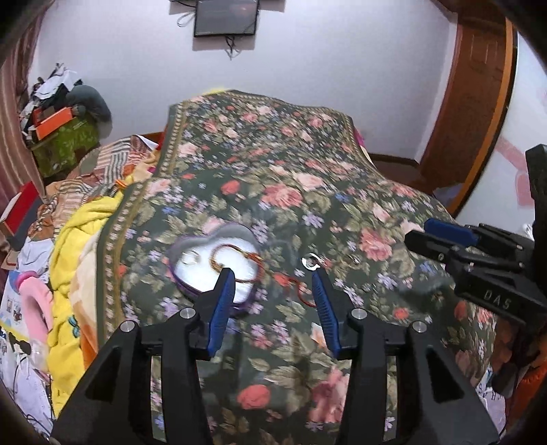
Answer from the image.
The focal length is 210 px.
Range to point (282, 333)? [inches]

7.3

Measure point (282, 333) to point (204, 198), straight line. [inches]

8.5

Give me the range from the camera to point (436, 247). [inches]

5.0

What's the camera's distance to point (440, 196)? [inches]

50.8

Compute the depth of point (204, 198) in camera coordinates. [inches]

11.8

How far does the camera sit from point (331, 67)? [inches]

47.4

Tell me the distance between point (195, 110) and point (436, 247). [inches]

27.5

